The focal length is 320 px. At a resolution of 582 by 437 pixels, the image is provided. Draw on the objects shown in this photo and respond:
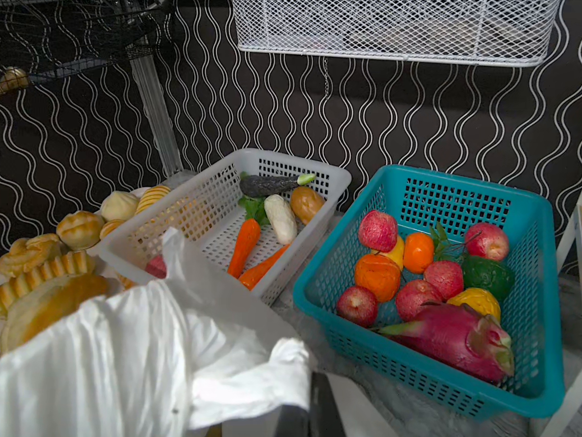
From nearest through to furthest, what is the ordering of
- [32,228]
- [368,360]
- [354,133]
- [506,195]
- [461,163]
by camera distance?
[368,360], [506,195], [461,163], [354,133], [32,228]

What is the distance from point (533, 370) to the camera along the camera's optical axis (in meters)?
0.294

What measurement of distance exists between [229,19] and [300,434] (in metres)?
0.693

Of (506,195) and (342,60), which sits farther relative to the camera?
(342,60)

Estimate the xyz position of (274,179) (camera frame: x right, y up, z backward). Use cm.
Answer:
(-3.2, 7.2, -62.8)

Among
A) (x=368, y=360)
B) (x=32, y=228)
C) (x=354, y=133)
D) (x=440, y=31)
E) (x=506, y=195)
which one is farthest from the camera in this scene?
(x=32, y=228)

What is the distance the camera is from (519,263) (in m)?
0.447

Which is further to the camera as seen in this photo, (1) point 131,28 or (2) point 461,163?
(1) point 131,28

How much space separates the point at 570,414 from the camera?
26.4 centimetres

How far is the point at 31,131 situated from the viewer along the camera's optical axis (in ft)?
2.043

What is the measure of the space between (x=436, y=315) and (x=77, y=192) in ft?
2.420

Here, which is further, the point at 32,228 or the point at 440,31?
the point at 32,228

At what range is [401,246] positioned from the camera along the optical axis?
19.50 inches

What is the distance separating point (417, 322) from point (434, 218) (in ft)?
0.880

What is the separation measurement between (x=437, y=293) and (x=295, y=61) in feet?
1.465

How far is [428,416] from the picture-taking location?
1.164ft

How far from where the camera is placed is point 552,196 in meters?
0.475

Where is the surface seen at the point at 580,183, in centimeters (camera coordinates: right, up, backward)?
(42.6, 4.8, -44.8)

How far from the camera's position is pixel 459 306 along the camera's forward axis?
34.4 cm

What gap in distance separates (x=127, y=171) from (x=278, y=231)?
0.469m

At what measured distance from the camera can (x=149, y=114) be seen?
81.7cm

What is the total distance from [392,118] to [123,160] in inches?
24.73

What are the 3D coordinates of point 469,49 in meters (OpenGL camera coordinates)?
(0.189, 0.167, -0.326)
